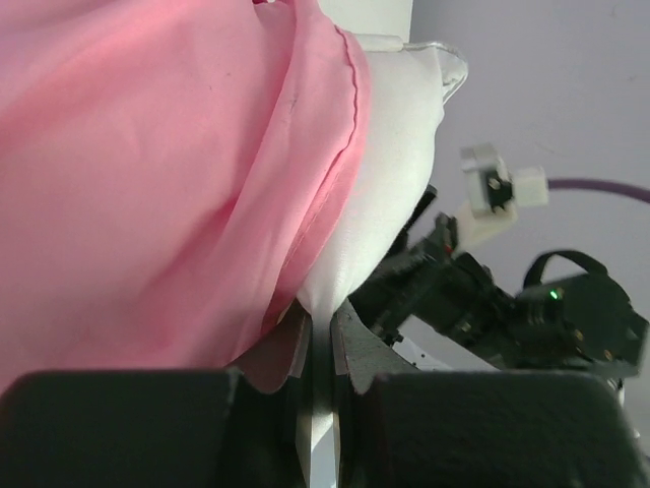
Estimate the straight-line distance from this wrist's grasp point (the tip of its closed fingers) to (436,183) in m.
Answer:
0.72

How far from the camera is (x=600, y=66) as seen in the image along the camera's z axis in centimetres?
60.2

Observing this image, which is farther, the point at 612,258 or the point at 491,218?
the point at 612,258

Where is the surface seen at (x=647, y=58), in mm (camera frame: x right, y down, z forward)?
(470, -276, 568)

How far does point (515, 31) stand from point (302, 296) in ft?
2.42

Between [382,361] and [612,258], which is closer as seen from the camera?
[382,361]

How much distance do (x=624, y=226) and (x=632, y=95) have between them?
0.20 metres

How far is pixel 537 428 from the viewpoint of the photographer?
0.03m

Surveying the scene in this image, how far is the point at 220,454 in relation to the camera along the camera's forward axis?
0.112 ft

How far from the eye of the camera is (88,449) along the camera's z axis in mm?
31

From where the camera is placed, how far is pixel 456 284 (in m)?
0.28

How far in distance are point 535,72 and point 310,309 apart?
0.72 metres

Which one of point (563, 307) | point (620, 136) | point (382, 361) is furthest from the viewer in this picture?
point (620, 136)

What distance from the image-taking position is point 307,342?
97mm

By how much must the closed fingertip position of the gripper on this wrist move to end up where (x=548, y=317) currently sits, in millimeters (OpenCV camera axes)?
(147, 26, 104)

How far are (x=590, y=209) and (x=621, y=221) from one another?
0.150 feet

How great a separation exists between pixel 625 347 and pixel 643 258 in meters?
0.51

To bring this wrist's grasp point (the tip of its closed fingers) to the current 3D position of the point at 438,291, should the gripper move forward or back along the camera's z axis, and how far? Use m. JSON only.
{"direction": "forward", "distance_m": 0.131}

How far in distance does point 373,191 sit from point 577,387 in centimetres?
10.6

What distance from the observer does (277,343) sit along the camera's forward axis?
93 mm

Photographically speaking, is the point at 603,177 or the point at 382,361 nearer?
the point at 382,361

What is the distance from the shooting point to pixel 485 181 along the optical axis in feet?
0.86

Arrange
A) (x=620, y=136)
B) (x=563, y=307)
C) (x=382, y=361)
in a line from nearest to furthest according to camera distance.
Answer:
1. (x=382, y=361)
2. (x=563, y=307)
3. (x=620, y=136)

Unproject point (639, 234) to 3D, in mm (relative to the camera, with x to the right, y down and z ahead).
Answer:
(499, -26, 618)

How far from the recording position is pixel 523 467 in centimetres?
3.0

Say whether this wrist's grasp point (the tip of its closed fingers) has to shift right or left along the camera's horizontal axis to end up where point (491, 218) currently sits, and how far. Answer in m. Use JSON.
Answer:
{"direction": "right", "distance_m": 0.116}

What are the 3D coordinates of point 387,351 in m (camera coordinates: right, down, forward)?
(0.015, 0.022, 0.088)
